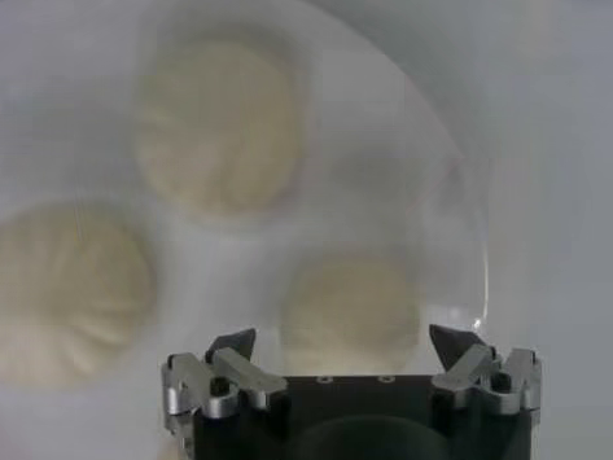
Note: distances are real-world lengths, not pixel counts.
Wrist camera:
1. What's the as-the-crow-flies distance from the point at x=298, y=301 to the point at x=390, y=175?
9 centimetres.
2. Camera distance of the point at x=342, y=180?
24 centimetres.
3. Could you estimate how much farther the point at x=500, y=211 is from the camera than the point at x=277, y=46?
6 centimetres.
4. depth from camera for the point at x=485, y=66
26 centimetres.
